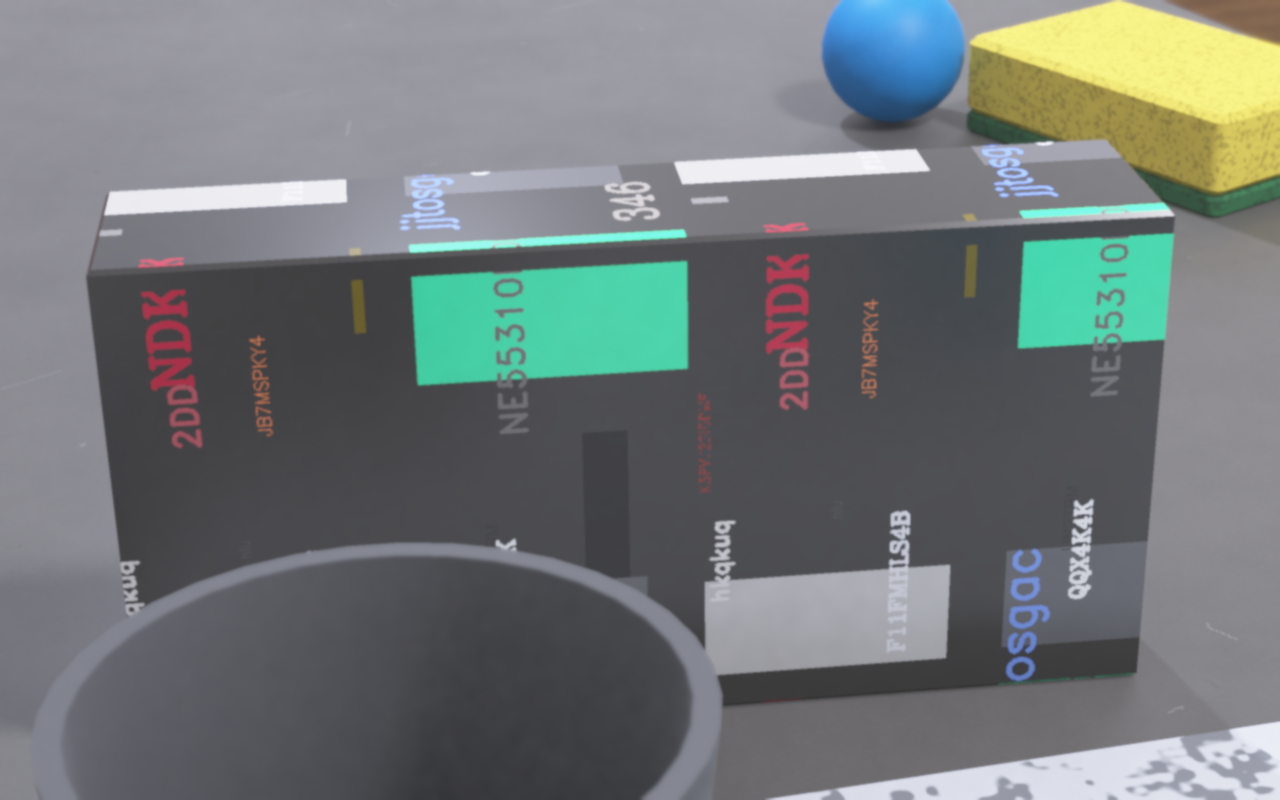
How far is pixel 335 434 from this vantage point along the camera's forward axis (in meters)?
0.398

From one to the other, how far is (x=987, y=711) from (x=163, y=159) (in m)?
0.366

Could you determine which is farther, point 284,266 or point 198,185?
point 198,185

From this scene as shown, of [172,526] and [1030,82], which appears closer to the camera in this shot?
[172,526]

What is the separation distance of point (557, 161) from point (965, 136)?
122 mm

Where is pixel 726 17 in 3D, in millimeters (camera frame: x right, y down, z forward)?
(30, -132, 833)

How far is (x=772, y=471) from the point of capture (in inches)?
16.17

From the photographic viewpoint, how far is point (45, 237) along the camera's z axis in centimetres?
64.9

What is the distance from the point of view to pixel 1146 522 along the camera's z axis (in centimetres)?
42.3

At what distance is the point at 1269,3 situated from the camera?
374.4 centimetres

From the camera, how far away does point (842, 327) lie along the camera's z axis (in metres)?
0.401

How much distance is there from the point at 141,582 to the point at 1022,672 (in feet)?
0.514

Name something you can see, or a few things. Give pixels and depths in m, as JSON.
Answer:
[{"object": "box", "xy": [672, 395], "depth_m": 0.402}, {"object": "ball", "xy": [893, 56], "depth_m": 0.700}]

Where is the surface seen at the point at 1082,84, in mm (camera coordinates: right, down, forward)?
(124, -88, 673)

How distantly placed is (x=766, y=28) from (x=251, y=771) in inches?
22.67

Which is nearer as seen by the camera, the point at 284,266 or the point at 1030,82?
the point at 284,266

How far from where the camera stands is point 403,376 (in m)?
0.395

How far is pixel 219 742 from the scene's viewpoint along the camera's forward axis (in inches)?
10.73
